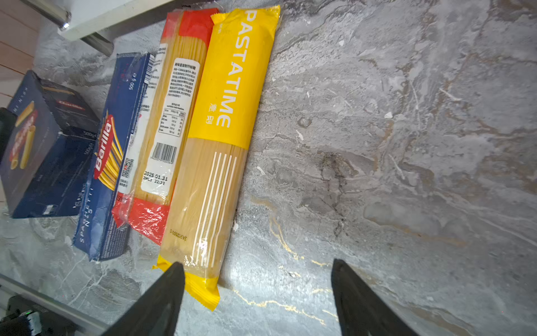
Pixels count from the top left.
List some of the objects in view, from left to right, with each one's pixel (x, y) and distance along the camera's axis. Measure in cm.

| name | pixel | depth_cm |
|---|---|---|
| dark blue pasta box | [44, 165] | 24.5 |
| dark blue pasta box | [97, 234] | 23.8 |
| red spaghetti package | [120, 210] | 22.8 |
| red spaghetti package | [161, 152] | 22.8 |
| yellow spaghetti package | [196, 235] | 19.1 |

